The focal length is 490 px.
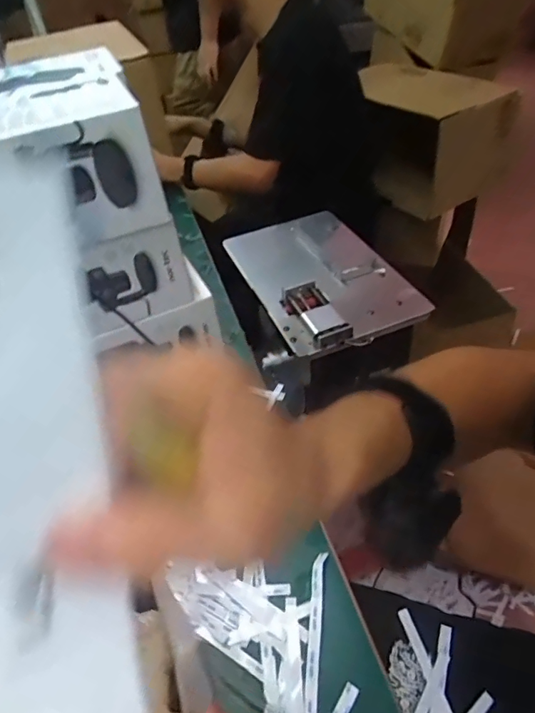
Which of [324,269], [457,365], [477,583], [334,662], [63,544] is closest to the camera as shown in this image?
[63,544]

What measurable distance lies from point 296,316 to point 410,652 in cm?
41.2

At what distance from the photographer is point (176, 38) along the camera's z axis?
75.17 inches

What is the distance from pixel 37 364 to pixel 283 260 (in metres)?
0.715

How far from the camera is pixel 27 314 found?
0.421 ft

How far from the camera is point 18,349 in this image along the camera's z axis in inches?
5.07

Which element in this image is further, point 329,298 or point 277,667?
point 329,298

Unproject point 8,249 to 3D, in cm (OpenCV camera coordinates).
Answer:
(-6.6, -2.7, 12.4)

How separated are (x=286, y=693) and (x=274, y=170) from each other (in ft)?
2.864

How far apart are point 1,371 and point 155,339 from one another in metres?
0.487

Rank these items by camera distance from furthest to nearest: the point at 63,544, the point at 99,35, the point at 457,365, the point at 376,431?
1. the point at 99,35
2. the point at 457,365
3. the point at 376,431
4. the point at 63,544

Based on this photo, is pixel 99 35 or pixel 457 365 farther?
pixel 99 35

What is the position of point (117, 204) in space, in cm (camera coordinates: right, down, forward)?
(-14.7, -14.9, 47.9)

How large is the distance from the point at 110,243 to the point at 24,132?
127 millimetres

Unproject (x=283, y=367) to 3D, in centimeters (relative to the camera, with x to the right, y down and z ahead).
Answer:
(2.8, 1.9, 85.8)

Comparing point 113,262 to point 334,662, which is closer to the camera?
point 334,662

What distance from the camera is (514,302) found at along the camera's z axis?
1.673m

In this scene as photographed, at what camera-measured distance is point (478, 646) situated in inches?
18.77

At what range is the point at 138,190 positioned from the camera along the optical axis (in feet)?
1.563

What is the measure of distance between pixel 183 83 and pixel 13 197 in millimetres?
1958

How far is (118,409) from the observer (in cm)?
14.6

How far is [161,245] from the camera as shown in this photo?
0.536 metres

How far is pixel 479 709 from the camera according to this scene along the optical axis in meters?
0.432
